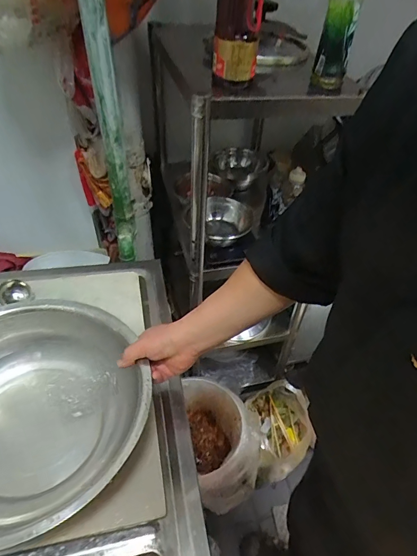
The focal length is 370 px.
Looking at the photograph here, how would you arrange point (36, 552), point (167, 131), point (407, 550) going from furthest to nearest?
point (167, 131)
point (36, 552)
point (407, 550)

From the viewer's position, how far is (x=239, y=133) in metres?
1.269

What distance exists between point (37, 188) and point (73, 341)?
37.04 inches

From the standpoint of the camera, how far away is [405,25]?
0.903 metres

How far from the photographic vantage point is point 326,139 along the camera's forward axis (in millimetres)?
1084

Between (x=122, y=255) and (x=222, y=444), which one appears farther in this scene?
(x=222, y=444)

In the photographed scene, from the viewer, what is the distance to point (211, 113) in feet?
2.283

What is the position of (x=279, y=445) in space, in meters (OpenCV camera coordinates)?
(0.254, 0.598, 1.307)

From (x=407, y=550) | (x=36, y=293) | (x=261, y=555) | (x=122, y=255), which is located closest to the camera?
(x=407, y=550)

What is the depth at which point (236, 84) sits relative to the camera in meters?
0.695

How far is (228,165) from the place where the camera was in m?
1.308

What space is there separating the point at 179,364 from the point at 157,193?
0.901m

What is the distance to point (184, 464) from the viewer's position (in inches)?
23.67

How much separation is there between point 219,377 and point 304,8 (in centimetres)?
118.7

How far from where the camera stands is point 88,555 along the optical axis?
51.1 centimetres

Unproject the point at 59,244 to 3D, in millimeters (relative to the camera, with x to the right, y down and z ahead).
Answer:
(-676, -151, 1727)

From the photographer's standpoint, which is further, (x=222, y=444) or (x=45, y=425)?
(x=222, y=444)

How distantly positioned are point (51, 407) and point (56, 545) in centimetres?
20.2

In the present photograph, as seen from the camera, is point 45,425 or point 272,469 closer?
point 45,425

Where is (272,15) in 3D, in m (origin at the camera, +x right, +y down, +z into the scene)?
(0.140, -0.573, 0.827)

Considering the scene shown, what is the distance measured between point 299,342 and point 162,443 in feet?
3.459

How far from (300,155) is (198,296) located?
1.959ft

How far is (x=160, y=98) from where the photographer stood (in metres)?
1.357
